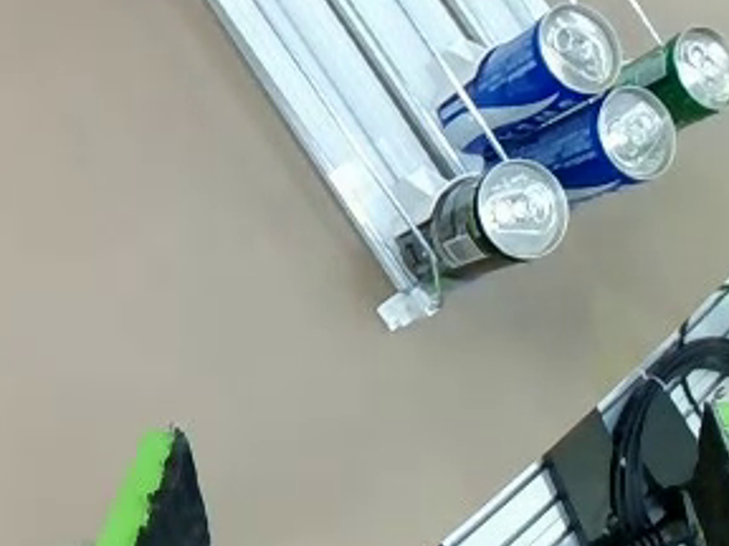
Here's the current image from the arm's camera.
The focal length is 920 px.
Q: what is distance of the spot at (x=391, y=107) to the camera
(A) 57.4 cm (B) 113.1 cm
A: (A)
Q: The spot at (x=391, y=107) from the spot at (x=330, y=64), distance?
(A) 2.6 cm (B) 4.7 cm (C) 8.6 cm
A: (B)
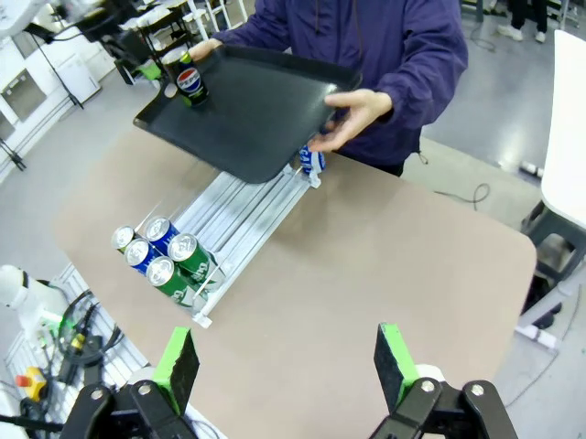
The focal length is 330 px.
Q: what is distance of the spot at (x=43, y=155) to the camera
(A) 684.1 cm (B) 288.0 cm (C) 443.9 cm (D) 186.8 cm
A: (B)
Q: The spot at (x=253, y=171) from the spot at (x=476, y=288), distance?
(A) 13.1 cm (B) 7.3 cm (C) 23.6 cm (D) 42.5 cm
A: (D)
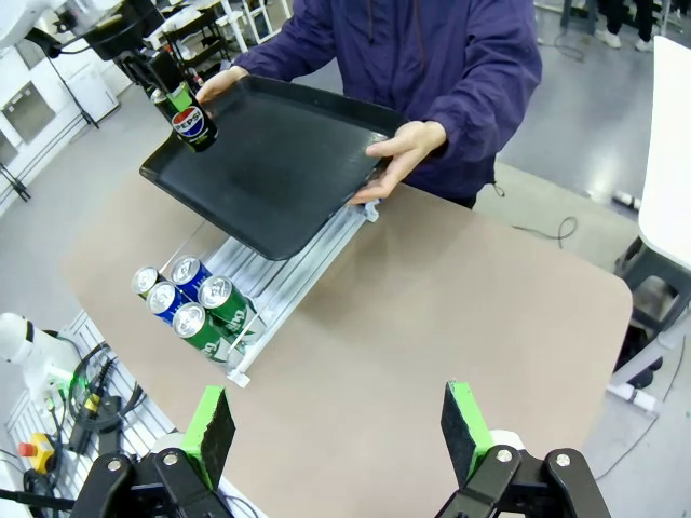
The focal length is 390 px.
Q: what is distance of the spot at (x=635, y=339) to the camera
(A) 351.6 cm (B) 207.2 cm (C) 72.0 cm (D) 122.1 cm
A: (D)
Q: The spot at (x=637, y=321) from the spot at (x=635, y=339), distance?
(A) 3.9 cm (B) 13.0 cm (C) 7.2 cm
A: (B)
